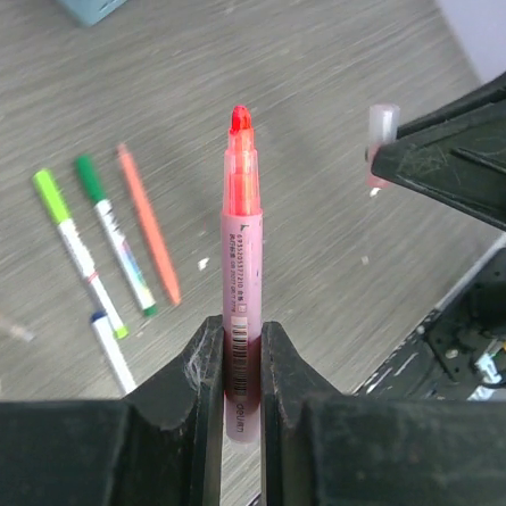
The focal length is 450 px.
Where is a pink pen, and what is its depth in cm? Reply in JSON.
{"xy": [240, 215], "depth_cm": 11.3}
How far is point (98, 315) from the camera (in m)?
0.346
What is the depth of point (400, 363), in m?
0.473
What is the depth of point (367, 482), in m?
0.031
